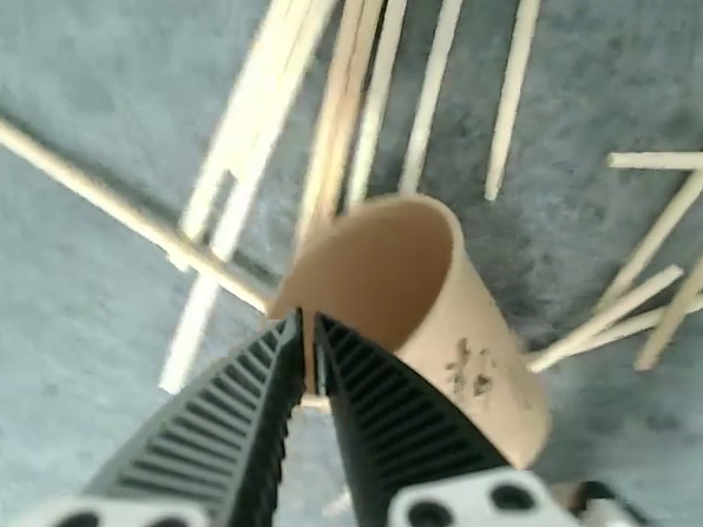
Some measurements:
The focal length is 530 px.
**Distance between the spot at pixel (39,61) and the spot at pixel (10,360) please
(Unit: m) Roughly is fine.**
0.13 m

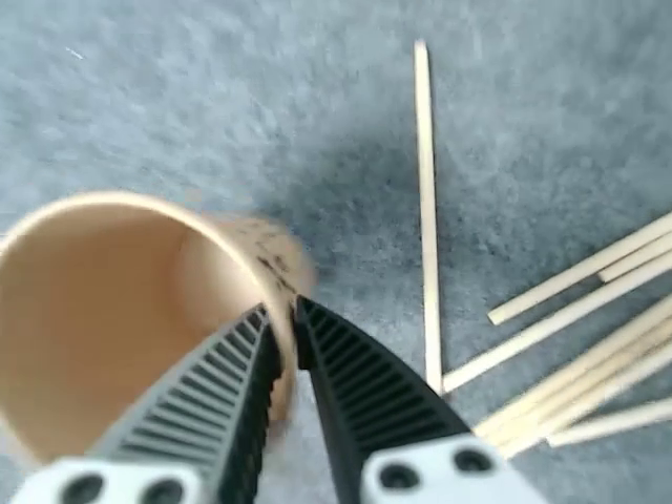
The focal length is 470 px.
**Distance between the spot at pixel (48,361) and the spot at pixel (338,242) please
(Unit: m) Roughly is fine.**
0.11 m

